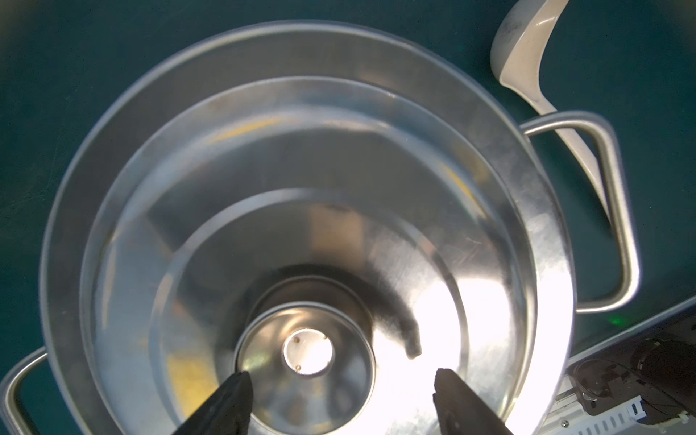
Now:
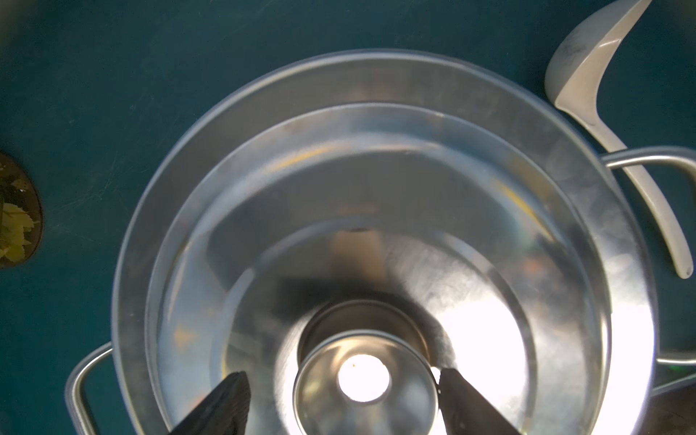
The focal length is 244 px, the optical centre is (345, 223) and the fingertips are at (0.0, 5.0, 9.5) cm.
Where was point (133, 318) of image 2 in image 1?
[66, 316]
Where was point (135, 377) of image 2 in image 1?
[75, 378]
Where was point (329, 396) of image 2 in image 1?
[273, 369]
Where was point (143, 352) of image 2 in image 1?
[82, 351]
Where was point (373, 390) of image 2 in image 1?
[317, 363]
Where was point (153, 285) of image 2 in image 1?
[84, 279]
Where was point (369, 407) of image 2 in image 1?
[313, 379]
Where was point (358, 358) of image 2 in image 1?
[303, 332]
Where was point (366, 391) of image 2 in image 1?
[310, 365]
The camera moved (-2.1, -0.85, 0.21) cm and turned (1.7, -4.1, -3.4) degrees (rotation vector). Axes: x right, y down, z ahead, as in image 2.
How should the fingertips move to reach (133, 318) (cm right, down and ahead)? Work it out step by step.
Same point in image 1: (66, 316)
Lens distortion: small
Without the rotation = (66, 316) rotated by (-1.7, 4.1, 3.4) degrees = (96, 302)
Shift in x = 96 − 133 = -37 px
Pixels from centre = 96 − 345 = -249 px
Depth = (focal length × move right − pixels from centre × move ahead) ÷ shift = (244 × (-2.1) − (-249) × 0.21) ÷ (-37) = (-512.4 − (-52.29)) ÷ (-37) = -460.11 ÷ (-37) = 12.4 cm
Right of the camera ≈ -10.8 cm
Down from the camera ≈ 4.5 cm
Offset = (right, down, depth) − fingertips = (-10.8, 4.5, 12.4) − (0.0, 5.0, 9.5) = (-10.8, -0.5, 2.9) cm
Between the fingers? no
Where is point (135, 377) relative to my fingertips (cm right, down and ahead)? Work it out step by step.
Same point in image 1: (75, 378)
Lens distortion: small
Without the rotation = (75, 378) rotated by (-1.7, 4.1, 3.4) degrees = (99, 361)
Shift in x = 99 − 135 = -36 px
Pixels from centre = 99 − 345 = -246 px
Depth = (focal length × move right − pixels from centre × move ahead) ÷ shift = (244 × (-2.1) − (-246) × 0.21) ÷ (-36) = (-512.4 − (-51.66)) ÷ (-36) = -460.74 ÷ (-36) = 12.8 cm
Right of the camera ≈ -11.1 cm
Down from the camera ≈ 7.6 cm
Offset = (right, down, depth) − fingertips = (-11.1, 7.6, 12.8) − (0.0, 5.0, 9.5) = (-11.1, 2.6, 3.3) cm
Between the fingers? no
